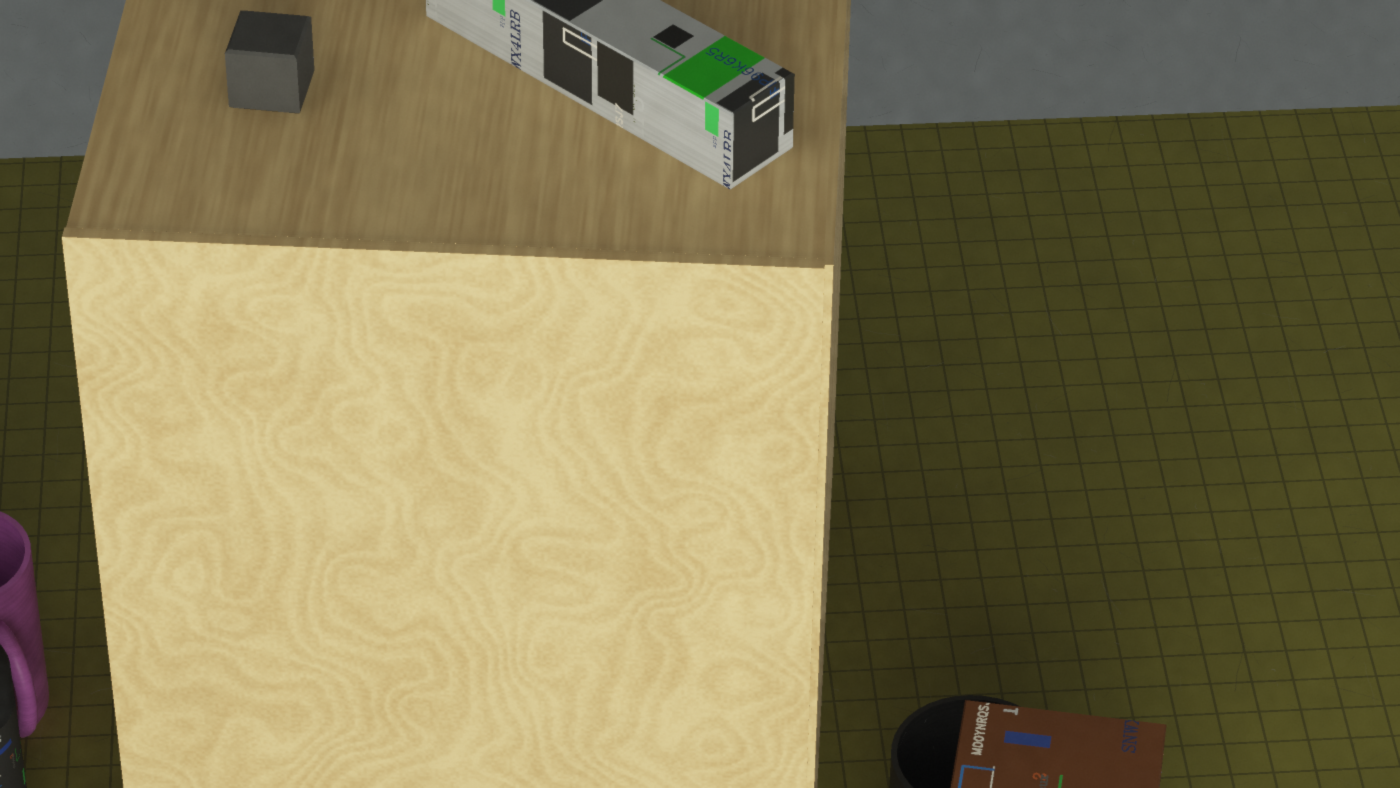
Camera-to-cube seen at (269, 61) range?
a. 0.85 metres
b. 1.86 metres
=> b.
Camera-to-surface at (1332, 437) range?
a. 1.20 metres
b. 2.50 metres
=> b.
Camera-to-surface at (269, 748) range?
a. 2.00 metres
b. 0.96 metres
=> a.
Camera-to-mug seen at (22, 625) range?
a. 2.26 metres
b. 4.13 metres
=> a.
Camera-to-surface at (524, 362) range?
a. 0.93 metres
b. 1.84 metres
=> b.
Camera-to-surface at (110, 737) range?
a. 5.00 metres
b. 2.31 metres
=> b.
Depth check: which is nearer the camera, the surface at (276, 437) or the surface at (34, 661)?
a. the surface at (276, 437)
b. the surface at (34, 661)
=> a.
